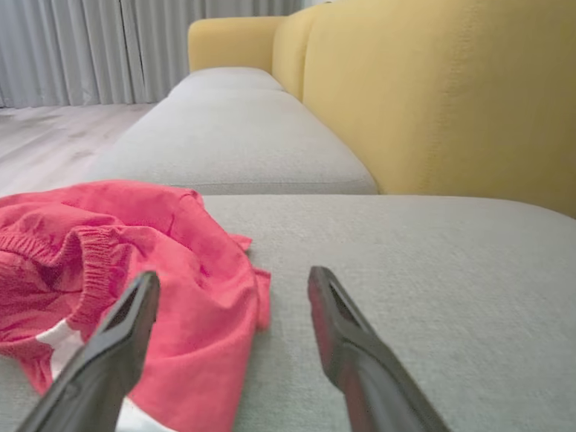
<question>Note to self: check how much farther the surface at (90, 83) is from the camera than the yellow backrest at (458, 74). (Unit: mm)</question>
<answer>Around 2811 millimeters</answer>
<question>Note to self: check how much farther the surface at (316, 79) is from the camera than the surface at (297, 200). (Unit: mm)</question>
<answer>Around 912 millimeters</answer>
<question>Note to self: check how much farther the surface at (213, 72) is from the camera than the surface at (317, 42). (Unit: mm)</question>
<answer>Around 889 millimeters</answer>
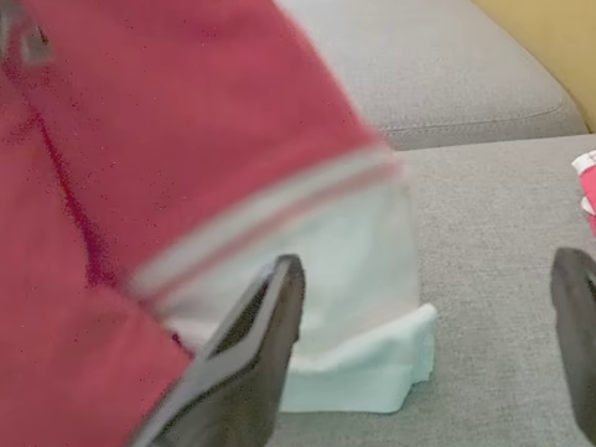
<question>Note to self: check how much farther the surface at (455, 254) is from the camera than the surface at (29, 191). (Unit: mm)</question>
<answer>Around 97 millimeters</answer>
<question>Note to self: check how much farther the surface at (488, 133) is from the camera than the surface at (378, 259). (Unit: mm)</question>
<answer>Around 392 millimeters</answer>
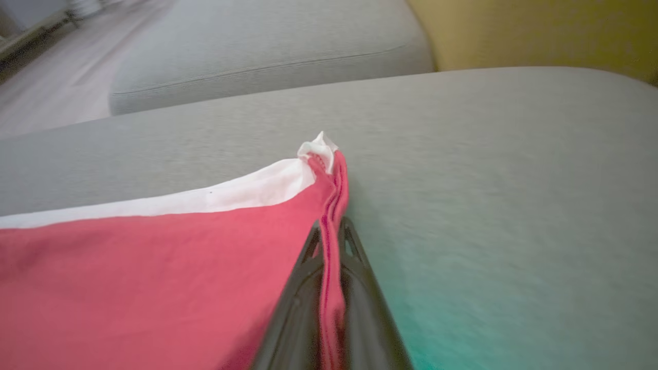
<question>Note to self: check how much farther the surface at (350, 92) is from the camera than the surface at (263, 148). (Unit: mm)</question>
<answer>Around 40 millimeters</answer>
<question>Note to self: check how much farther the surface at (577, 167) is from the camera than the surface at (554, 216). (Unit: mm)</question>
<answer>Around 23 millimeters</answer>
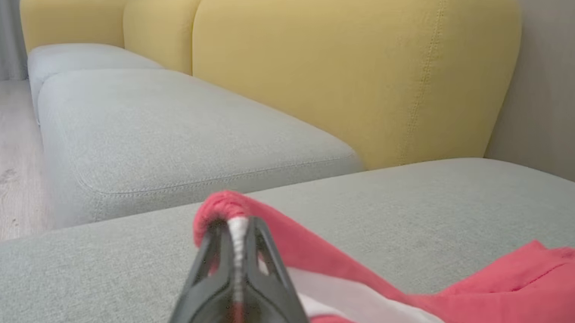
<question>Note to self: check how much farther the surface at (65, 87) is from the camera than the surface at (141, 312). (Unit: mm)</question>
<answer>Around 829 millimeters</answer>
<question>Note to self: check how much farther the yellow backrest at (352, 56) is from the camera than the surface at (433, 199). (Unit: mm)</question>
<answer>Around 388 millimeters</answer>
